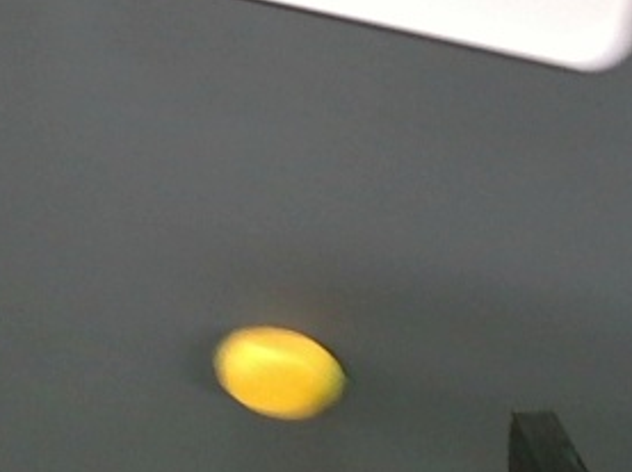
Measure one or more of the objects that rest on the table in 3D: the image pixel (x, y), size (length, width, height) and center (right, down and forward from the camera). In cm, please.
yellow oval object: [272, 372]; [9.0, 5.1, 3.8]; [-2.6, 9.3, 64.0] cm

